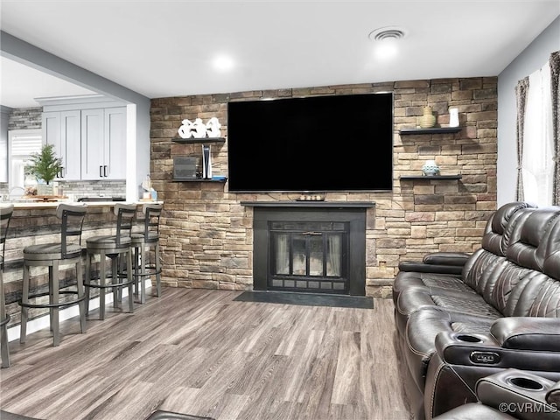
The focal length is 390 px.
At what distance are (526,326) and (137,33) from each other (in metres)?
3.44

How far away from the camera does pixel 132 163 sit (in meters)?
5.17

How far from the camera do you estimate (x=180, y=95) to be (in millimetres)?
5312

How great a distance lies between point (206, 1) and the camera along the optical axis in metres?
2.80

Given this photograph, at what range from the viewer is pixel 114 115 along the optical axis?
5.74 meters

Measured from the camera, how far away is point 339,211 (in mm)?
4832

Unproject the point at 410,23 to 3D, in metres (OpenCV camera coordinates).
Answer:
(1.04, -1.49, 3.12)

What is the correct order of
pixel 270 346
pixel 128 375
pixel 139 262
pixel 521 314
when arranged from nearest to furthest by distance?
pixel 521 314, pixel 128 375, pixel 270 346, pixel 139 262

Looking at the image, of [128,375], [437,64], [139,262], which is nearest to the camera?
[128,375]

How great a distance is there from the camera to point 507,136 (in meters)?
4.19

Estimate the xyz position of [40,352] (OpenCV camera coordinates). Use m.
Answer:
(-1.85, 1.10, 3.02)

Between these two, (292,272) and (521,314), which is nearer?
(521,314)

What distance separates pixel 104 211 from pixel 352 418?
3489 millimetres

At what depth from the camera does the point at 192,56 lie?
152 inches

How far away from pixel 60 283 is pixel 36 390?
61.6 inches

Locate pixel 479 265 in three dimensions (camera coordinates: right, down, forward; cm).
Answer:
(161, 45, 315)

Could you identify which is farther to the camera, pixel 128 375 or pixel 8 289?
pixel 8 289

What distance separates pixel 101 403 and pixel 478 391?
202cm

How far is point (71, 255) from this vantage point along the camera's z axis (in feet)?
10.6

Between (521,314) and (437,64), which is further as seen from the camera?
(437,64)

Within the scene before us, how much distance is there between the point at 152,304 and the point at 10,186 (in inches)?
177

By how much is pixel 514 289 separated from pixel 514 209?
0.89 metres

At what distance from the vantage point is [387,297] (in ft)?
15.6
